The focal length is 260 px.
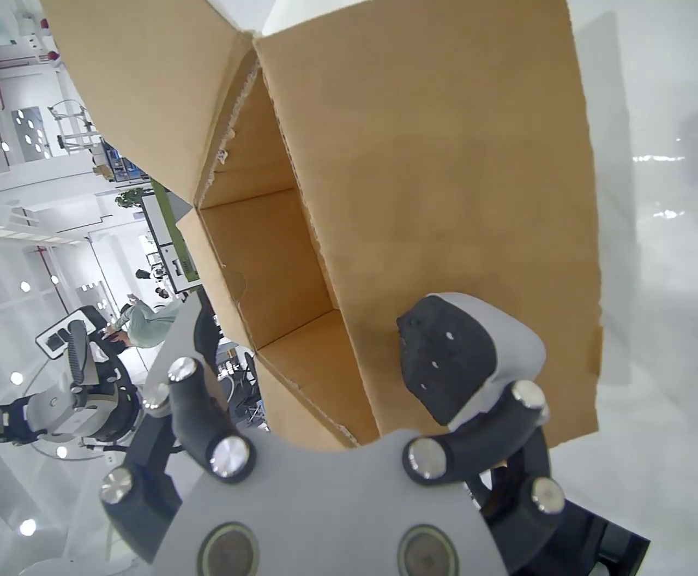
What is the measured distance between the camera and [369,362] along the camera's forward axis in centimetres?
13.7

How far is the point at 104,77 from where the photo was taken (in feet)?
0.514

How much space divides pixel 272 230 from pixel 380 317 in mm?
320

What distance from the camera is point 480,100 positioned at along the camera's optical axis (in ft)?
0.339

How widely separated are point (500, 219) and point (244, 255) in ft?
1.139

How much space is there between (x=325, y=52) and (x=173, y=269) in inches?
83.01

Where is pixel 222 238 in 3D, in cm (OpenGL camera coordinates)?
(-16.6, 6.0, -37.2)

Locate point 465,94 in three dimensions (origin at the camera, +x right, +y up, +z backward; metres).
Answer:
(0.054, 0.078, -0.103)

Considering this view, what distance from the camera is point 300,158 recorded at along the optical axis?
11.2 centimetres

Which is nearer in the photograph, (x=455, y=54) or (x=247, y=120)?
(x=455, y=54)

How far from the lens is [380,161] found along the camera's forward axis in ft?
0.370

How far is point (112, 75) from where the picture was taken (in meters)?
0.150

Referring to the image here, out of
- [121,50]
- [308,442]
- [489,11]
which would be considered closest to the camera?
[489,11]

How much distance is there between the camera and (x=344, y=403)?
8.86 inches

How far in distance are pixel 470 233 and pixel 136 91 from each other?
0.220 meters

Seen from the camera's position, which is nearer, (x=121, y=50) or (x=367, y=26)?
(x=367, y=26)

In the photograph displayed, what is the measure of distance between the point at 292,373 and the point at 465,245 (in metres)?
0.244

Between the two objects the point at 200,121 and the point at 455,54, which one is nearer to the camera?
the point at 455,54

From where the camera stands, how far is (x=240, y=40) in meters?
0.098

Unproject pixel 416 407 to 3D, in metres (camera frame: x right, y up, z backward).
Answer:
(0.044, -0.072, -0.144)

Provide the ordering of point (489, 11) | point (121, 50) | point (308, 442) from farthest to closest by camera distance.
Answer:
point (308, 442) > point (121, 50) > point (489, 11)

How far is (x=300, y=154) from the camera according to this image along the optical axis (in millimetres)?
111

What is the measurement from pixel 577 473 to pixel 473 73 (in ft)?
1.111
